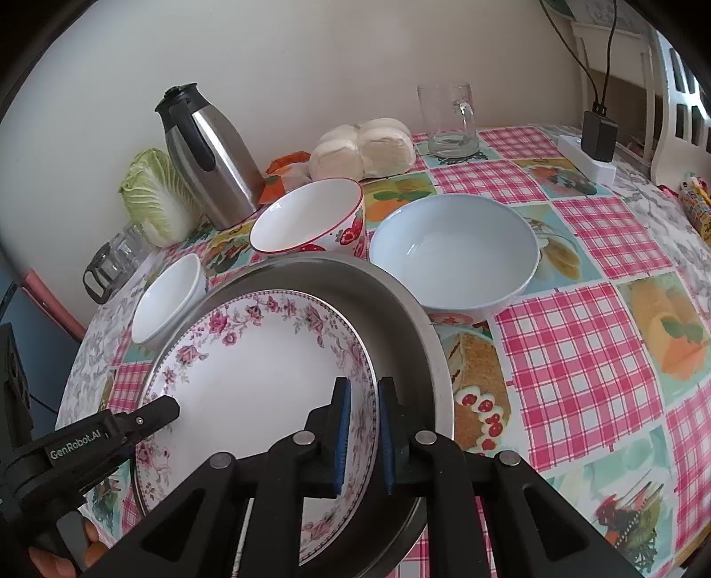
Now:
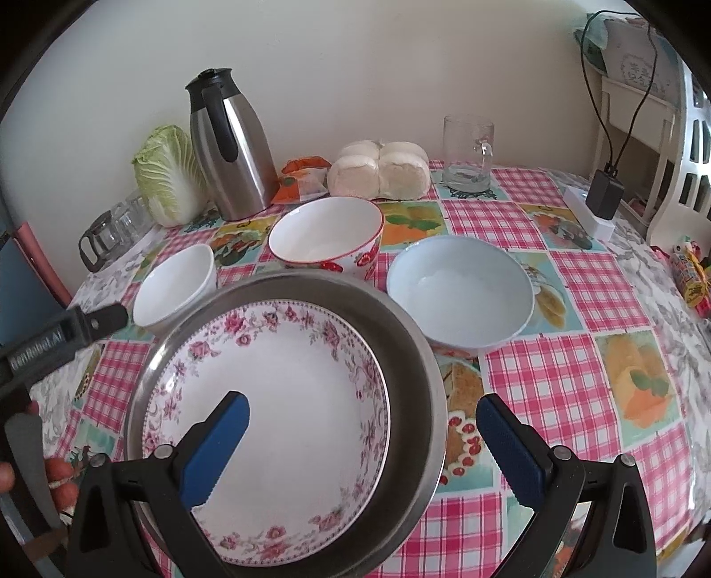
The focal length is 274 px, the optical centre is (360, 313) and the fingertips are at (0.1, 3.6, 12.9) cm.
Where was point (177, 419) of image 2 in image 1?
[170, 428]
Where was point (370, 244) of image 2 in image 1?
[351, 218]
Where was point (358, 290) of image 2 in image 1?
[338, 264]
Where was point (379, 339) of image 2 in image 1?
[373, 317]
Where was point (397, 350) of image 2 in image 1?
[392, 326]
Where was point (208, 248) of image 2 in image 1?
[196, 257]
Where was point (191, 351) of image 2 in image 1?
[179, 357]
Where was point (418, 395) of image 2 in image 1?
[417, 371]
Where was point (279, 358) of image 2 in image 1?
[266, 352]
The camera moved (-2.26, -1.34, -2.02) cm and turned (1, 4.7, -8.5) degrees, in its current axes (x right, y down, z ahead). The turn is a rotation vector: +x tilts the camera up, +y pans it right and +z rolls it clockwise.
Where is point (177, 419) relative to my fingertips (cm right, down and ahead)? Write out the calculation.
Same point in image 1: (170, 428)
Lens distortion: too large to triangulate
Depth ≈ 16.3 cm
Right of the camera ≈ -14.0 cm
Down from the camera ≈ 8.1 cm
Offset = (right, down, depth) - fingertips = (-14.0, 8.1, 16.3) - (0.1, 3.6, 12.9) = (-14.1, 4.5, 3.4) cm
Between the fingers? no
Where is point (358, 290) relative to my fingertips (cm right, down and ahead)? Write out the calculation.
Same point in image 1: (338, 264)
Lens distortion: small
With the camera's turn undone = (338, 264) rotated by (-1, -4.7, 8.5) degrees = (323, 264)
Disparity in x = 323 - 358 = -35 px
Pixels from centre = 323 - 360 = -37 px
Depth = (focal length * move right - pixels from centre * move ahead) / disparity = (274 * (-2.26) - (-37) * (-2.02)) / (-35) = (-619.24 - 74.74) / (-35) = -693.98 / (-35) = 19.8 cm
Right of the camera = (x - centre x) * depth / focal length = (358 - 360) * 19.8 / 274 = -0.1 cm
Down from the camera = (y - centre y) * depth / focal length = (290 - 313) * 19.8 / 274 = -1.7 cm
Offset = (right, down, depth) - fingertips = (-0.1, -1.7, 19.8) - (0.1, 3.6, 12.9) = (-0.2, -5.3, 6.9) cm
Between the fingers? no
